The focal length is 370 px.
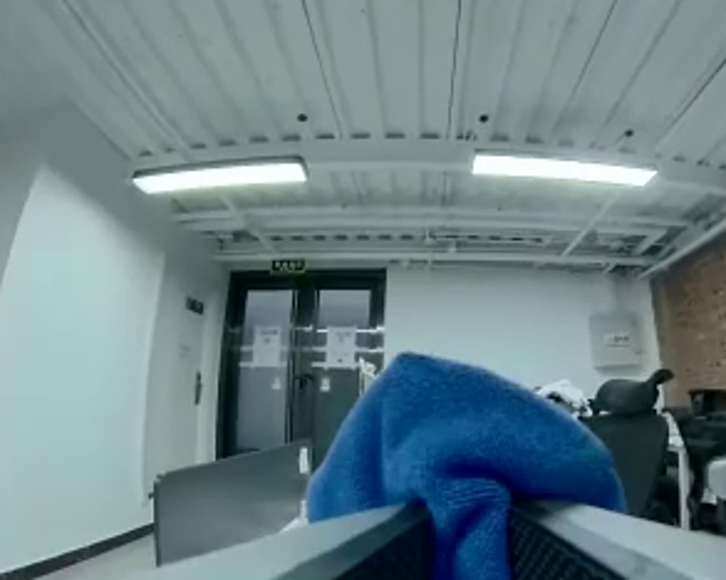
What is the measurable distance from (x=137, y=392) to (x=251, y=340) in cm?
159.0

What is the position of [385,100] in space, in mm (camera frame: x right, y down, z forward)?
(102, -1185, 2245)

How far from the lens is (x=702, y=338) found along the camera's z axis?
262.0 cm

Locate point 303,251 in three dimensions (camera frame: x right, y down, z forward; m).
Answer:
(-0.649, -0.418, 4.163)

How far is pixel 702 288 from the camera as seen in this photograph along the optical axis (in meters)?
2.670

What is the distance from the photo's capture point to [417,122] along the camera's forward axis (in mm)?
2408

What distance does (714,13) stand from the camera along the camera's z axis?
3.728 feet

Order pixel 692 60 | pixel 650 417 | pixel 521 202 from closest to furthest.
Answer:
pixel 650 417, pixel 692 60, pixel 521 202

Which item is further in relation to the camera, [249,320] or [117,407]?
[249,320]

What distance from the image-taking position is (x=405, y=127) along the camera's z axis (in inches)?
97.37

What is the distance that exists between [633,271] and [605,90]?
286.5cm

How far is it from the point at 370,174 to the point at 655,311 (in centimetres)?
351.6

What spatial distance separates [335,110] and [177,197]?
187.7 cm

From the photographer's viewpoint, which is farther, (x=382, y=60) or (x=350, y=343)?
(x=350, y=343)

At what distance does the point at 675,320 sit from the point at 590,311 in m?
0.965

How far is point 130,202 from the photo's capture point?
291.4cm

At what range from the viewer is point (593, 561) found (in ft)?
0.191

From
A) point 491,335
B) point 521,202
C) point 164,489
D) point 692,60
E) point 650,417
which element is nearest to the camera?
point 164,489

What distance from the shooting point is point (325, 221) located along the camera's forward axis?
3.471 m

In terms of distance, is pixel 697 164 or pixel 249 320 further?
pixel 249 320

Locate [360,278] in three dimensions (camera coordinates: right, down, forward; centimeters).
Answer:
(-3.2, -13.2, 441.6)

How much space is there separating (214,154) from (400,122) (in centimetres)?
139.5

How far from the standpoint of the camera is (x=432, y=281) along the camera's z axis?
420.1 centimetres
